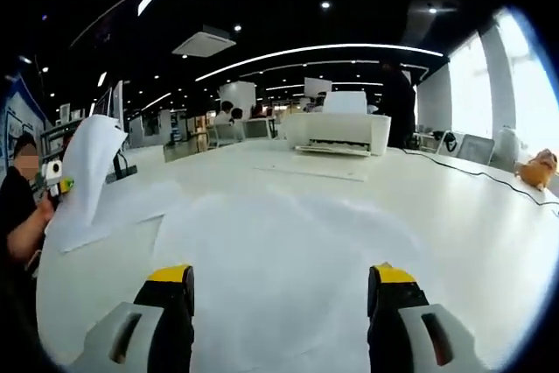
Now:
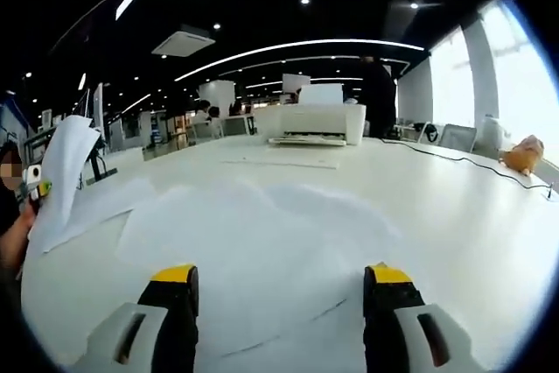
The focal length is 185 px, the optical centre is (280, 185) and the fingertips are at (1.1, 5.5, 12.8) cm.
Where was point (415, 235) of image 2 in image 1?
[433, 250]
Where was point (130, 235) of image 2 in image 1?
[163, 242]
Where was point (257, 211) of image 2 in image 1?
[290, 223]
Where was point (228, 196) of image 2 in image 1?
[260, 206]
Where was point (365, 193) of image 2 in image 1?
[388, 205]
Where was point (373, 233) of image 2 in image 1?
[395, 245]
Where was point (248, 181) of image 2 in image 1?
[278, 191]
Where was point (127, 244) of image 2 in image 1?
[160, 251]
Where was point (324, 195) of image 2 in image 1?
[353, 209]
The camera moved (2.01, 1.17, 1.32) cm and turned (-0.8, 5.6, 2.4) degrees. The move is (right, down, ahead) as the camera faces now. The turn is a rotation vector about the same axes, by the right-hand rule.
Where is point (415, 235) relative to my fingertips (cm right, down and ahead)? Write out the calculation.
Same point in image 1: (433, 250)
Lens distortion: too large to triangulate
Depth: about 14.1 cm
Right of the camera: about 13.2 cm
Down from the camera: about 4.9 cm
From the fingertips = (right, down, depth) - fingertips = (13.2, 4.9, 14.1) - (1.1, 5.5, 12.8) = (12.1, -0.6, 1.3) cm
Would closing now pinch that exact spot? no
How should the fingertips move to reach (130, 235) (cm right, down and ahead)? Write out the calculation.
Same point in image 1: (163, 242)
Lens distortion: too large to triangulate
Depth: about 16.3 cm
Right of the camera: about -18.3 cm
Down from the camera: about 6.1 cm
From the fingertips = (right, down, depth) - fingertips = (-18.3, 6.1, 16.3) - (1.1, 5.5, 12.8) = (-19.4, 0.6, 3.5) cm
Would closing now pinch that exact spot? no
